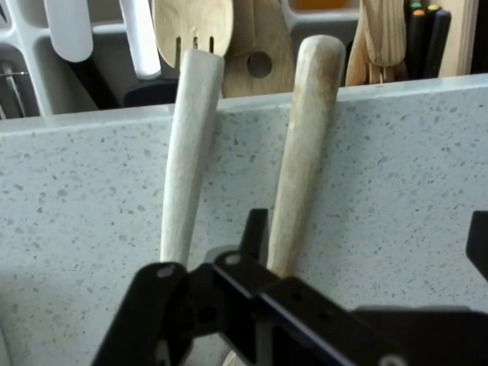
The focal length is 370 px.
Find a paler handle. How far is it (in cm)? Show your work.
Position in the image: (182, 168)
Edge pixels: (167, 153), (207, 160)
Span in the image = √((207 - 167)² + (160 - 153)²) = 41 px
True span ≈ 2.0 cm
Depth = focal length · true span / span in the image = 370 · 2.0 / 41 = 18.0 cm
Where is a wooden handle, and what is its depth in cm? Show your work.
Position in the image: (301, 158)
Edge pixels: (283, 152), (321, 158)
Span in the image = √((321 - 283)² + (158 - 152)²) = 38 px
True span ≈ 2.1 cm
Depth = focal length · true span / span in the image = 370 · 2.1 / 38 = 20.4 cm
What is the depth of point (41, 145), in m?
0.188
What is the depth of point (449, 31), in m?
0.293
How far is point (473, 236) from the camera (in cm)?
15.6
